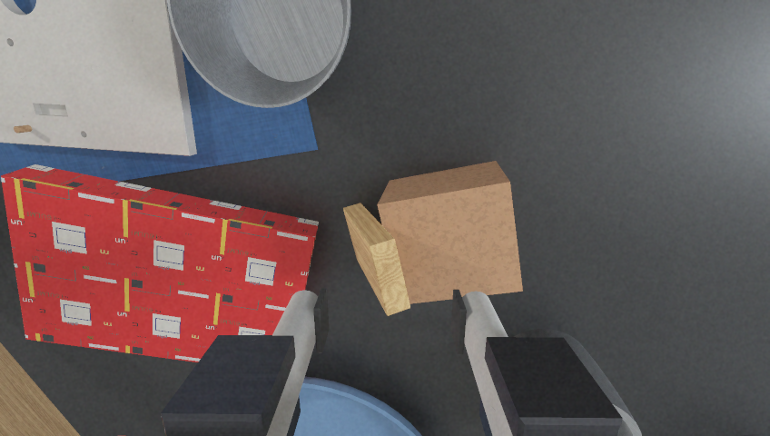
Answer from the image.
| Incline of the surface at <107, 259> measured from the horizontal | 12 degrees |
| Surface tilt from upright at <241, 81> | 18 degrees |
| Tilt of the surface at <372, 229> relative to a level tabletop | 90 degrees |
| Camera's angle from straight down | 22 degrees |
